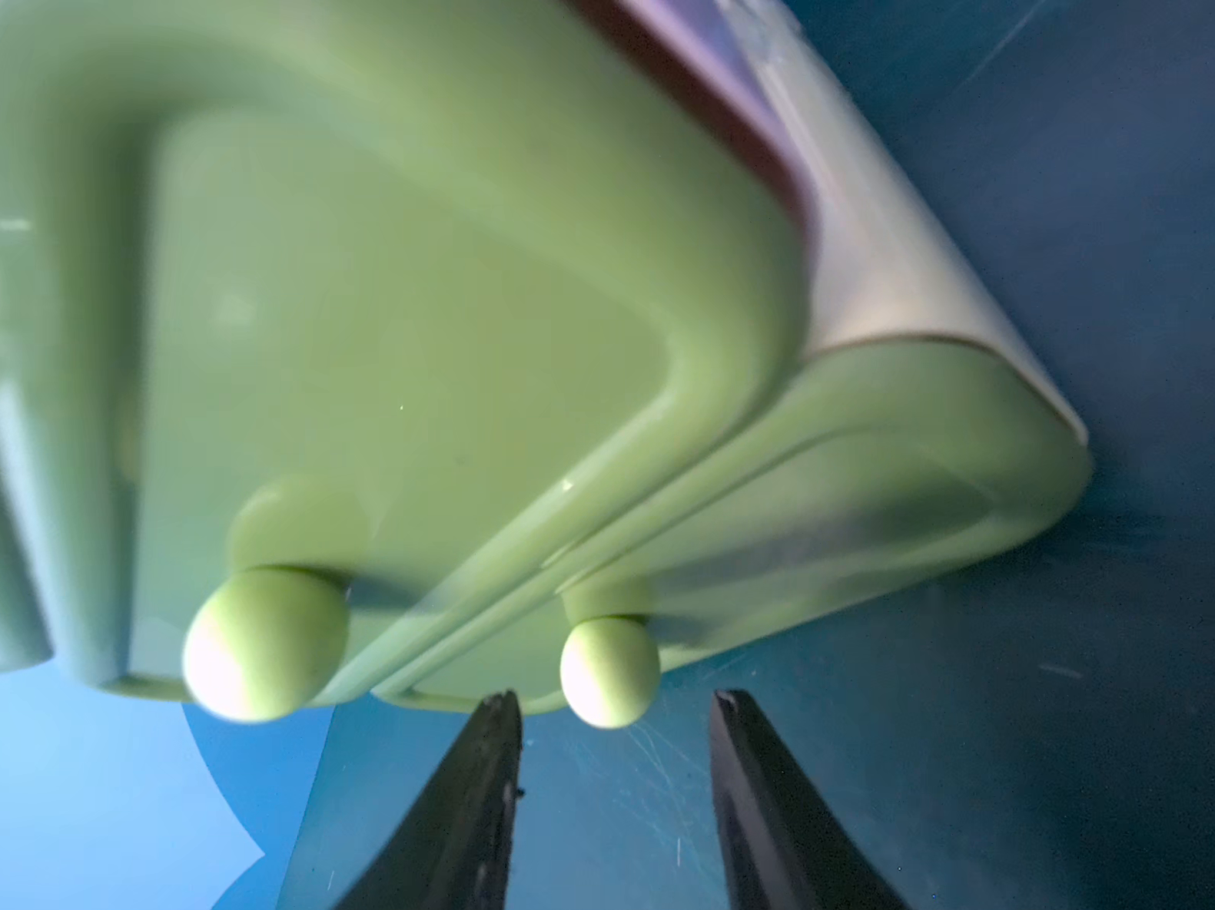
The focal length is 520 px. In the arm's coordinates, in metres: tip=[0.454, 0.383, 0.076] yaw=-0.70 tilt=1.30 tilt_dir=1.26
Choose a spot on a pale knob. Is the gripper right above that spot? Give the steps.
Pale knob: pixel (238, 683)
Where the gripper would land: (598, 746)
Error right in the image ~ -0.003 m
Error up in the image ~ 0.002 m
Image right, in the arm's axes = (cos(yaw), sin(yaw)) = (cos(-0.70), sin(-0.70)) = (0.765, -0.644)
Image up, in the arm's axes = (-sin(yaw), cos(yaw)) = (0.644, 0.765)
Move = error right * image right + error up * image up = -0.003 * (0.765, -0.644) + 0.002 * (0.644, 0.765) = (-0.001, 0.003) m
Target = tip + move = (0.454, 0.383) + (-0.001, 0.003) = (0.453, 0.386) m
Length of the move = sqrt((-0.001)**2 + 0.003**2) = 0.003 m
Lined up (within 0.02 m)? 0.003 < 0.02, so yes
